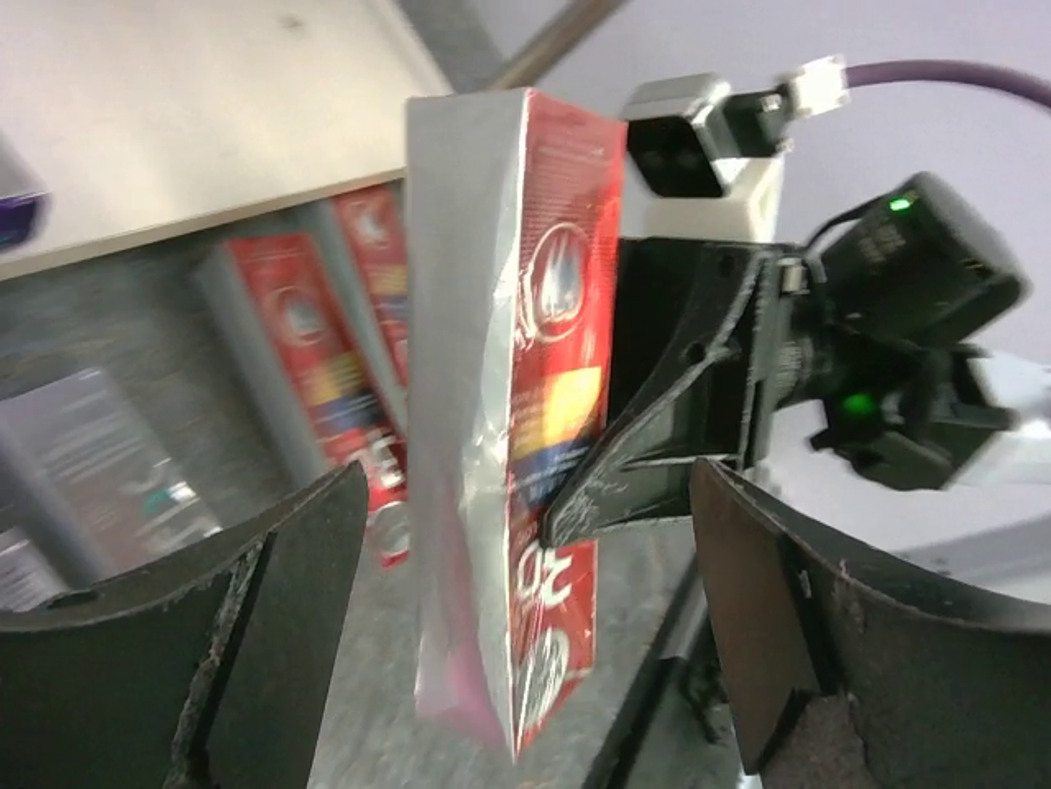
End to end, the red toothpaste box @ (513, 242) spans about 18.2 centimeters.
Relative to the camera, the cream board sits at a depth of 31.2 centimeters.
The camera is separated from the red toothpaste box @ (513, 242) by 16.5 centimeters.
